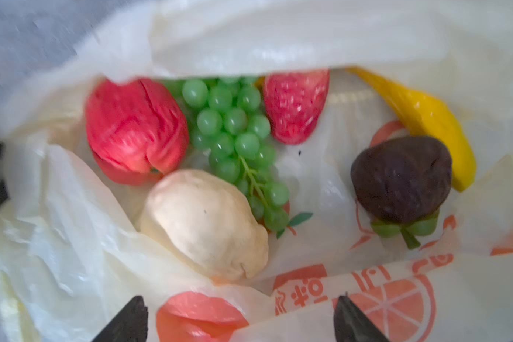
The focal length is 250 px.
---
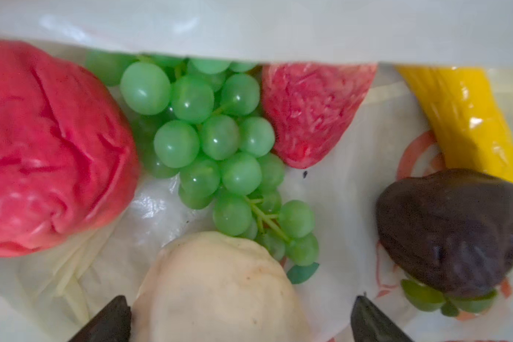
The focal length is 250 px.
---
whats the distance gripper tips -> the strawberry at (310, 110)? approximately 3 inches
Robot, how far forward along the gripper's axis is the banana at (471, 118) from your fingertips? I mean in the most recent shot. approximately 3 inches
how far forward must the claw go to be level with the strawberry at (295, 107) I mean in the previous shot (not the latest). approximately 5 inches
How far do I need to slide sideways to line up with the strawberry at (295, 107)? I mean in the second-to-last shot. 2 inches to the right
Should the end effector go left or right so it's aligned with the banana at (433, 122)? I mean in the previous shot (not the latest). right
